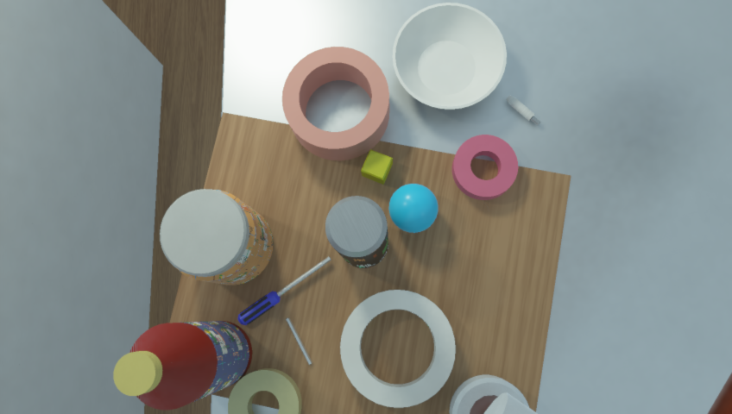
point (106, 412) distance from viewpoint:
1077 mm
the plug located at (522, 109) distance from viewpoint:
644 mm
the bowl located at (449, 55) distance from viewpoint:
664 mm
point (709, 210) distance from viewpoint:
624 mm
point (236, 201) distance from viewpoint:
553 mm
